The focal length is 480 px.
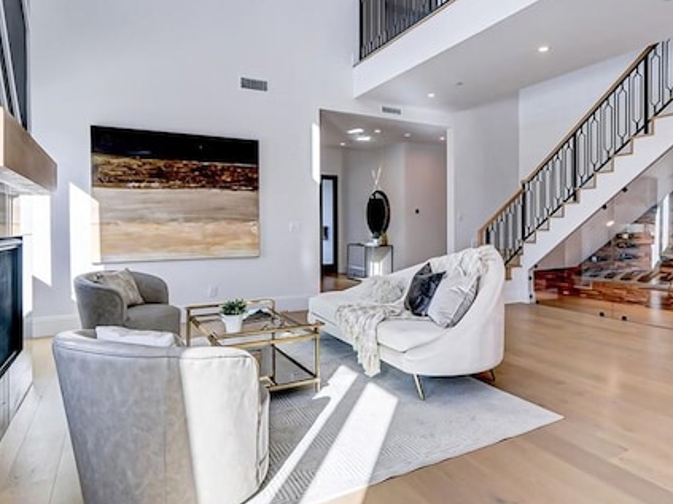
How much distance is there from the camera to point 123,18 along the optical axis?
566 centimetres

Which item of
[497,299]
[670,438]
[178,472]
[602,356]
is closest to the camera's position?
[178,472]

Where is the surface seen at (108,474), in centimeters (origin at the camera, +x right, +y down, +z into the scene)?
(-83, 83, 198)

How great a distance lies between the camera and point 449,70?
17.8 ft

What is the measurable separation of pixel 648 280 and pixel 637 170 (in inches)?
58.0

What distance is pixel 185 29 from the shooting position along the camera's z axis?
19.4ft

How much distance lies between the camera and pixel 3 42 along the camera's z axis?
11.2 ft

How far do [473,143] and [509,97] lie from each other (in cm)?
130

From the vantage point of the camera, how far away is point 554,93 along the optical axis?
25.5 feet

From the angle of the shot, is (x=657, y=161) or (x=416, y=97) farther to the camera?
(x=416, y=97)

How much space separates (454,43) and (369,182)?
561cm

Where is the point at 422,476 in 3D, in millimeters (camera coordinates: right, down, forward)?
(416, 1054, 2292)

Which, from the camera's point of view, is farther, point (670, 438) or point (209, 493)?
point (670, 438)

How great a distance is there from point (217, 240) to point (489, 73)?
385 cm

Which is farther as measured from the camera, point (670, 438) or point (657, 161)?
point (657, 161)

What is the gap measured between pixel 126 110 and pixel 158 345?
448 cm

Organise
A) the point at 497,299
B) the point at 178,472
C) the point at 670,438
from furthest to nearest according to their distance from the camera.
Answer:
the point at 497,299
the point at 670,438
the point at 178,472

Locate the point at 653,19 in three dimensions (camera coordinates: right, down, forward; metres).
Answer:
(2.81, -2.06, 3.84)

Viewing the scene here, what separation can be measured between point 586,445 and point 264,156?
503 cm

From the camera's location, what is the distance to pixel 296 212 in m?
6.58

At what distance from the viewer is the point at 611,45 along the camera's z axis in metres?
4.44

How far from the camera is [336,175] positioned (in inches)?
432

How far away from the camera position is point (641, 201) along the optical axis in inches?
223
